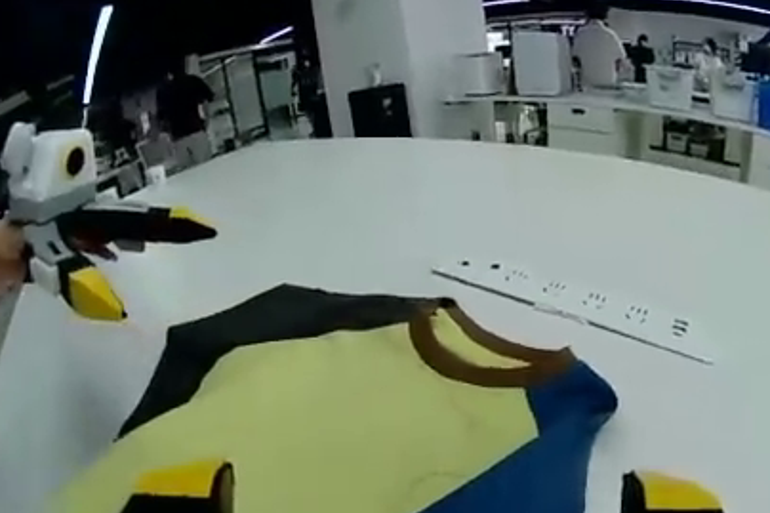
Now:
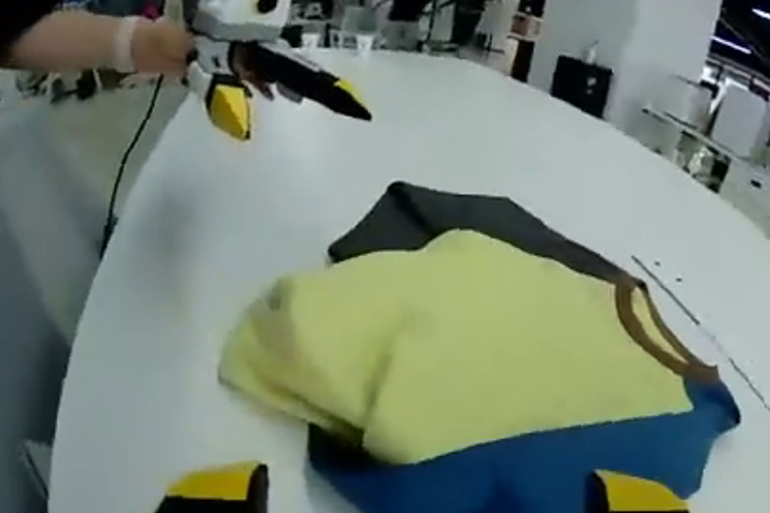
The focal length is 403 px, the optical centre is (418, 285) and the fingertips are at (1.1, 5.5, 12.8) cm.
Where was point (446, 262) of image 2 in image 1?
[222, 396]
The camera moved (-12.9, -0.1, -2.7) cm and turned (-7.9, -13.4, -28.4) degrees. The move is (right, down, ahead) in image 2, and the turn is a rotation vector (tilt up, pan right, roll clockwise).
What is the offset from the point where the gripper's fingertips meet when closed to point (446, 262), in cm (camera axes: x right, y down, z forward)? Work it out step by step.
Same point in image 1: (222, 396)
Lens distortion: too large to triangulate
Depth by eye ≈ 31.7 cm
Right of the camera = (x − centre x) × depth / focal length = (446 − 418) × 31.7 / 403 = 2.2 cm
Down from the camera = (y − centre y) × depth / focal length = (262 − 285) × 31.7 / 403 = -1.8 cm
From the fingertips = (right, down, depth) − fingertips = (2.2, -1.8, 31.7) − (1.1, 5.5, 12.8) = (1.1, -7.3, 18.9) cm
Is that point where the fingertips would close? no
